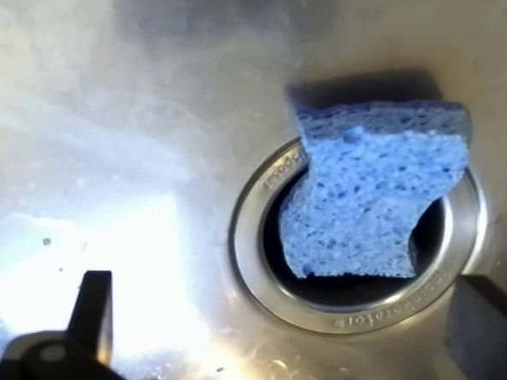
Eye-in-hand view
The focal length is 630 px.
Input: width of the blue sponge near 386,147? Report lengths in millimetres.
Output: around 68 mm
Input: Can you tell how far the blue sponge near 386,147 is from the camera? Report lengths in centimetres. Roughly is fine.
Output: around 25 cm
